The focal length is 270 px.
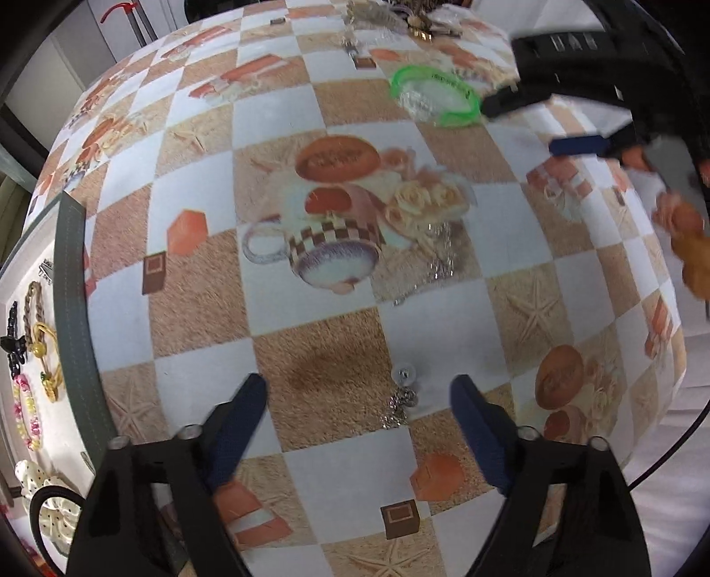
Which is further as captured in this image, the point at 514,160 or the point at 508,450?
the point at 514,160

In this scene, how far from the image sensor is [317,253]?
0.469 feet

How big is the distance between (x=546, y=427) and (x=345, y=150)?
0.736 ft

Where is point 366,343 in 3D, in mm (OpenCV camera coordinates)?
(4, 20, 137)

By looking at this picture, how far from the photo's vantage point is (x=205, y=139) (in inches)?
6.04

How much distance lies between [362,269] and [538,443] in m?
0.114

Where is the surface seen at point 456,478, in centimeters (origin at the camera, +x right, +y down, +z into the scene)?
(5.6, 10.0, 12.5)

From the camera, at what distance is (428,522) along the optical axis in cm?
11.8

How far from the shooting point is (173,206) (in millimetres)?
142

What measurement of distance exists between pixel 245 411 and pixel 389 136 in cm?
18.3

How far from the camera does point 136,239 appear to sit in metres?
0.136

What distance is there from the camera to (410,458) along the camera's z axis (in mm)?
127

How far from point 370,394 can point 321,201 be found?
4.30 inches

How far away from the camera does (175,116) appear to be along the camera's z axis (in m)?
0.157

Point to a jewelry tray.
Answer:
[73,311]

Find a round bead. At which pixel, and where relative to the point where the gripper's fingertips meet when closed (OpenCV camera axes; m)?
[402,397], offset (0.023, 0.013, 0.002)

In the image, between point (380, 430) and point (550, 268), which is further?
point (550, 268)

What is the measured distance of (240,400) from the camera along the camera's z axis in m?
0.086

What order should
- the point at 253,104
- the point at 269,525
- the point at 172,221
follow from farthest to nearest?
the point at 253,104
the point at 172,221
the point at 269,525
